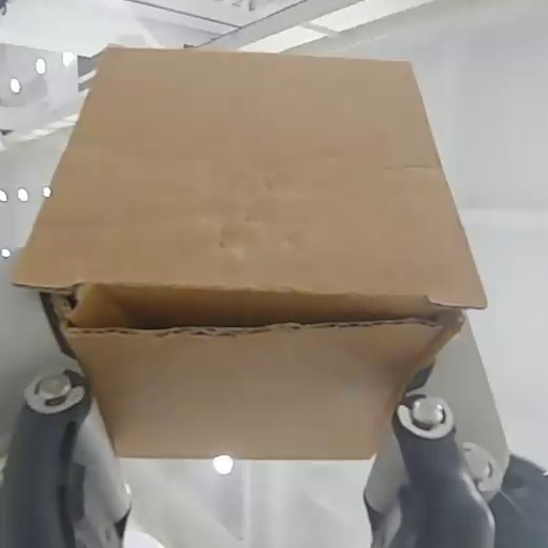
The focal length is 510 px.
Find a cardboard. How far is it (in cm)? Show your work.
Pixel: (254, 236)
Edge pixels: (24, 250), (473, 260)
Apparent size = sqrt((473 - 24)^2 + (260 - 250)^2) = 449 px
Real size: about 8.3 cm
Depth = focal length * real size / apparent size = 510 * 8.3 / 449 = 9.4 cm
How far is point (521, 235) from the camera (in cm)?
432.4
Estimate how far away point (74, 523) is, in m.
0.08
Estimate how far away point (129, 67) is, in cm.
12.5
